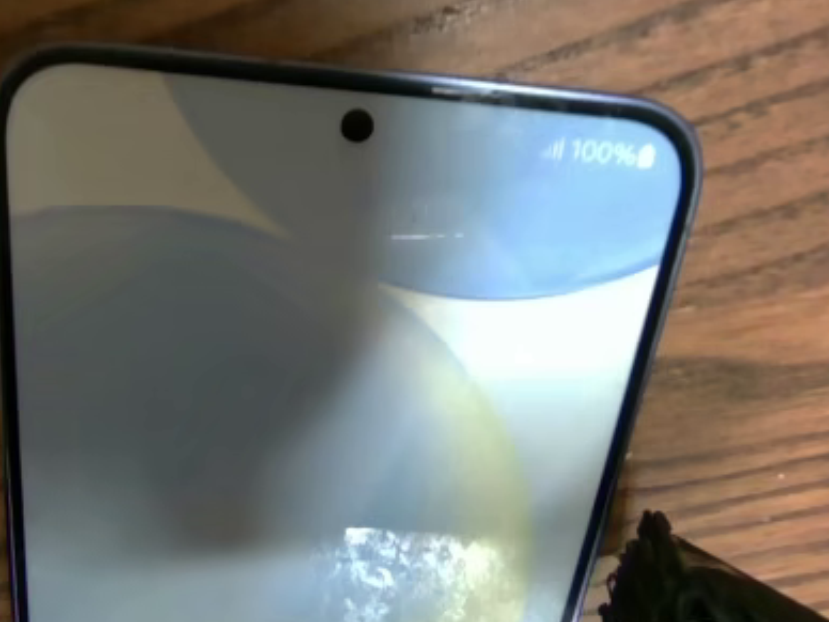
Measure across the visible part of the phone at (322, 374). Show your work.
Real size ≈ 8.4 cm
Opposite edges: (1, 374), (646, 374)
Apparent size = 646 - 1 = 645 px
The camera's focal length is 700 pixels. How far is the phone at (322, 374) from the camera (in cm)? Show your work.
Distance from the camera = focal length · real size / apparent size = 700 · 8.4 / 645 = 9.1 cm
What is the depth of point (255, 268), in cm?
8.5
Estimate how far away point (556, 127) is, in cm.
8.0
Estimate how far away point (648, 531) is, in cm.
9.6
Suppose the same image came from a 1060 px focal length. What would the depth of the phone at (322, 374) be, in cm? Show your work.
Distance from the camera = focal length · real size / apparent size = 1060 · 8.4 / 645 = 13.8 cm
